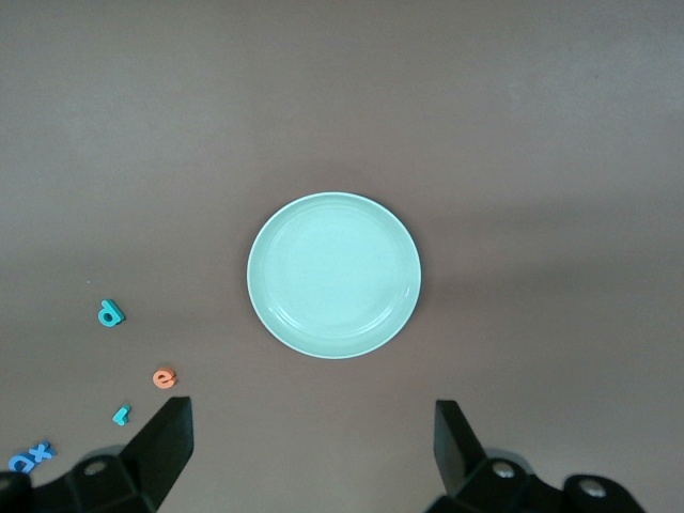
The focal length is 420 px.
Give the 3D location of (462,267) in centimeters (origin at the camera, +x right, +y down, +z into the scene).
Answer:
(14.0, 1.1, 49.3)

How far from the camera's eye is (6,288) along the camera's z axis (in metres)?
0.50

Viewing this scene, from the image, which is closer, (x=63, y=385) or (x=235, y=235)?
(x=235, y=235)

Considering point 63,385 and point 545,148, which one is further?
point 63,385

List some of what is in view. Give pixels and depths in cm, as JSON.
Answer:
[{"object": "green plate", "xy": [333, 275], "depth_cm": 49.3}]

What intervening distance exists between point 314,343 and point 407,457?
215 millimetres

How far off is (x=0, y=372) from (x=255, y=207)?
403 millimetres

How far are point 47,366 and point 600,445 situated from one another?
73.7 centimetres

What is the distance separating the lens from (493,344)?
517 millimetres

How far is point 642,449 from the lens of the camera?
1.818 feet

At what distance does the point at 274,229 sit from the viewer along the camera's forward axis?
467 millimetres

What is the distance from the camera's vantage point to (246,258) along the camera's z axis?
49.1 cm

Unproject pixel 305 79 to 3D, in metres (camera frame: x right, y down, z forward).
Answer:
(-0.042, -0.192, 0.442)

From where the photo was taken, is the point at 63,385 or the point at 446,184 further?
the point at 63,385

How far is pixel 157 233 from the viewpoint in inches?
19.09

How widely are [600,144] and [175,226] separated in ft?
1.61

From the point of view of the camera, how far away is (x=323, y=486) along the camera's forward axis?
573 mm

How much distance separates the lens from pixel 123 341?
0.52 meters
